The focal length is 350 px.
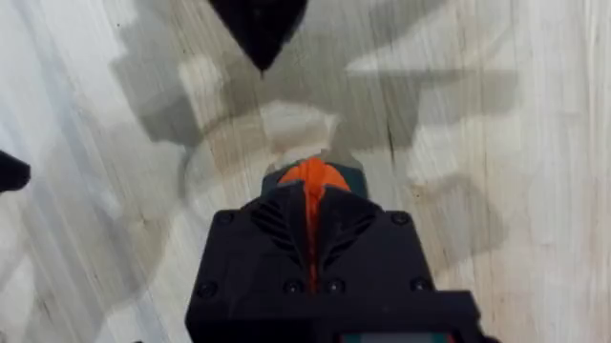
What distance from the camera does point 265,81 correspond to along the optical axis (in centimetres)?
25.6

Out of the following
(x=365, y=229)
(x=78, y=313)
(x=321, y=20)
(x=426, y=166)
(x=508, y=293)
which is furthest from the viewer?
(x=78, y=313)

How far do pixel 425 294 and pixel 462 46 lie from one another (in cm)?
18.9

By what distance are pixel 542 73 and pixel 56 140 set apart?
0.369 metres

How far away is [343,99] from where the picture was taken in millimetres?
255

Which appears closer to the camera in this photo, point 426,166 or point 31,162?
point 426,166

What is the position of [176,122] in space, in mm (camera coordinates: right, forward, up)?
(-103, 269, 34)

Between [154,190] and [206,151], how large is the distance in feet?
0.187

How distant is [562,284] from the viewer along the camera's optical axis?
278 mm

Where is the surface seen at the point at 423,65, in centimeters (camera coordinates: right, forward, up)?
(8.0, 24.5, 7.1)

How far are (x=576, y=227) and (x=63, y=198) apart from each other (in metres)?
0.412

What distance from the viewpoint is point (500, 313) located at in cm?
28.9

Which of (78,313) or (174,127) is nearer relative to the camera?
(174,127)

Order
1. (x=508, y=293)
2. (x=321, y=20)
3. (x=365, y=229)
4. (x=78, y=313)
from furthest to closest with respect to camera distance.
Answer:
(x=78, y=313) > (x=508, y=293) > (x=321, y=20) > (x=365, y=229)

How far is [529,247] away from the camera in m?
0.273

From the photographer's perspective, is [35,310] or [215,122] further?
[35,310]

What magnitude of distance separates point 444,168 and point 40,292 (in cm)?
37.1

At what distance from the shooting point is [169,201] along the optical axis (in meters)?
0.287

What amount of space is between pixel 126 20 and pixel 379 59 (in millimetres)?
184

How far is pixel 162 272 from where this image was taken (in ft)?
1.000

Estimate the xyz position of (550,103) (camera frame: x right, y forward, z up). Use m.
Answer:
(0.169, 0.244, 0.044)

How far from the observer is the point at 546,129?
249 millimetres

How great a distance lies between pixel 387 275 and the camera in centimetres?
13.1
